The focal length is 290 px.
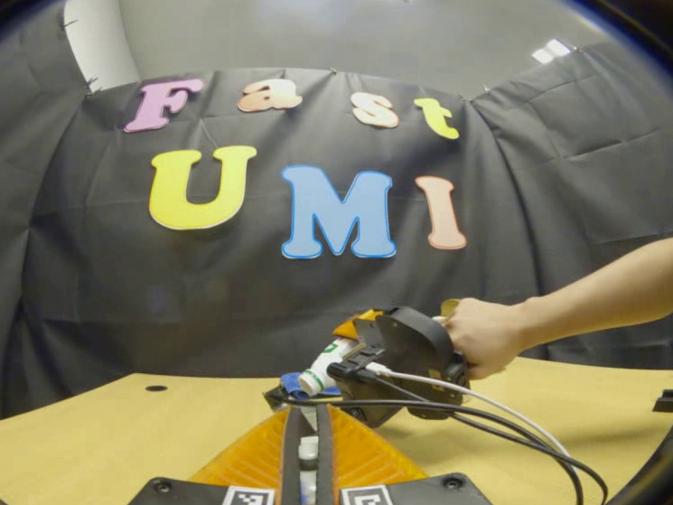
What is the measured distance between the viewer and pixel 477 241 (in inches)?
39.51

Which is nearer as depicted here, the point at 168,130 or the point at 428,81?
the point at 168,130

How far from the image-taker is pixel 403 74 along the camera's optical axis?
1235mm

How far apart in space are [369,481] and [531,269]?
112.6cm

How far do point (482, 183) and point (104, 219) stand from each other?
4.538ft

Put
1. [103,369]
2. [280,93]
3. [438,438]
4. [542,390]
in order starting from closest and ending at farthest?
[438,438], [542,390], [103,369], [280,93]

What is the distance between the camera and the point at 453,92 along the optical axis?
123.8cm

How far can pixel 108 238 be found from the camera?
72.0 centimetres

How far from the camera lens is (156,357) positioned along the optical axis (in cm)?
72.2

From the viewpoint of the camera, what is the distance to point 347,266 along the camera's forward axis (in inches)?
34.30

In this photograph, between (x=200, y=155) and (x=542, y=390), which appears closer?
(x=542, y=390)

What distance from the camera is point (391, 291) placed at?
0.891 metres

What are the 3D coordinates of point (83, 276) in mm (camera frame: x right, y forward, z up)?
(-810, 677, -62)

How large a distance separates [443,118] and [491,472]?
1371 millimetres

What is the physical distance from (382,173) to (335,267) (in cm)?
42.0

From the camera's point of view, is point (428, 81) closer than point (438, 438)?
No

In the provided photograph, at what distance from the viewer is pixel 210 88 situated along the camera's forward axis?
3.227ft

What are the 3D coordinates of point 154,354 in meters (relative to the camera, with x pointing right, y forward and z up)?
(-0.561, 0.721, -0.347)

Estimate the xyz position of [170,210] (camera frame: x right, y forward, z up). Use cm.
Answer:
(-50.3, 78.8, 15.8)

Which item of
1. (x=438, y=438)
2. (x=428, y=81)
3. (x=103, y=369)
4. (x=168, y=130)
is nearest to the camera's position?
(x=438, y=438)

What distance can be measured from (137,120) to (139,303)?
0.838m

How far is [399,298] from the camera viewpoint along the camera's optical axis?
0.893m

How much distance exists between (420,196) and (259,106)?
733 mm
